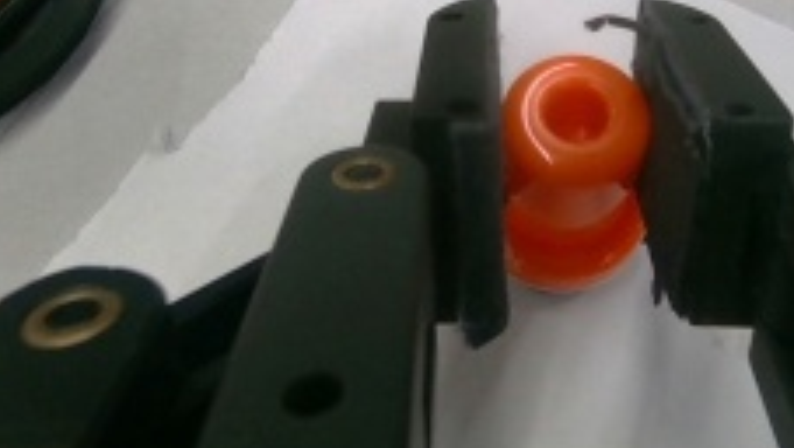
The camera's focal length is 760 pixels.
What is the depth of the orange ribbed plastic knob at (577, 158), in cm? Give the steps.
Actual span ≈ 3.2 cm
Edge pixels: (577, 57), (577, 288)
Apparent span = 288 - 57 = 231 px
Distance from the camera = focal length × actual span / apparent span = 760 × 3.2 / 231 = 10.5 cm
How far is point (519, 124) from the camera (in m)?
0.096
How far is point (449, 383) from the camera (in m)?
0.107
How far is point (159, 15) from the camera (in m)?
0.127
